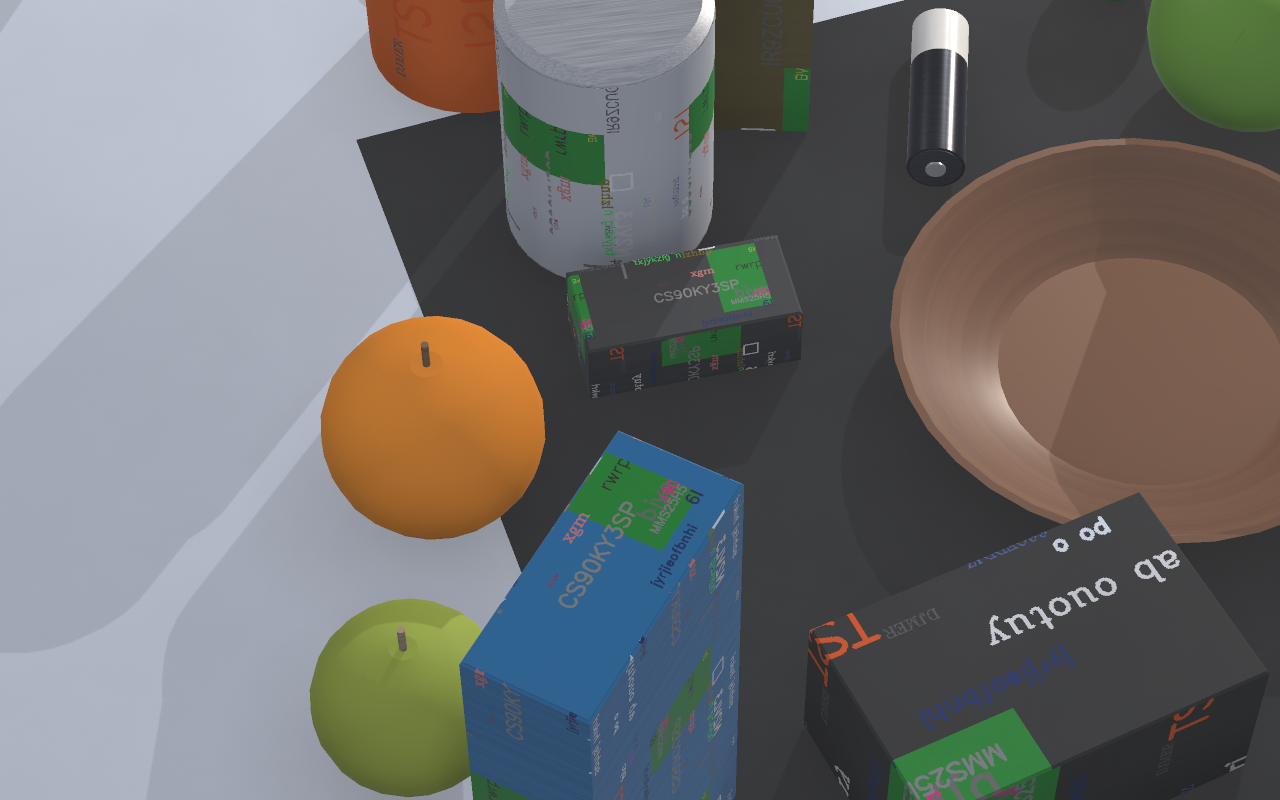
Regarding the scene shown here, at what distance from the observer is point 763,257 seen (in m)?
1.082

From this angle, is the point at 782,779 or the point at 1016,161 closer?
the point at 782,779

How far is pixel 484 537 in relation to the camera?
41.16 inches

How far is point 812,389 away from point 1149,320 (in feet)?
0.397

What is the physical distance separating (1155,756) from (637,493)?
0.205 meters

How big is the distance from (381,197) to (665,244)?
0.366ft

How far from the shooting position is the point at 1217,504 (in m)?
1.035

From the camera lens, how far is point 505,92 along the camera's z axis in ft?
3.470

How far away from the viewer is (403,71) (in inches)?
45.18

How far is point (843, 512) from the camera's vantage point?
3.443ft

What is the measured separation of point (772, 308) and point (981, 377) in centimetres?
7.6

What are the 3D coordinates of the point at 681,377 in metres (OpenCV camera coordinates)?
(0.014, -0.008, 1.081)

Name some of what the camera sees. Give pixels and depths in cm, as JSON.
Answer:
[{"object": "battery", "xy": [938, 98], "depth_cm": 113.4}, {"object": "can", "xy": [606, 127], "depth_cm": 104.0}]

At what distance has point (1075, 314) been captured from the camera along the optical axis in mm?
1095

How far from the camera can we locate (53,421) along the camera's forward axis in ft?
3.532

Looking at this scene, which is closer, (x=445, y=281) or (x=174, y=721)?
(x=174, y=721)

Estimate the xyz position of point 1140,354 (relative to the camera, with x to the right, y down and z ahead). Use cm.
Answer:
(17.3, -1.6, 108.4)
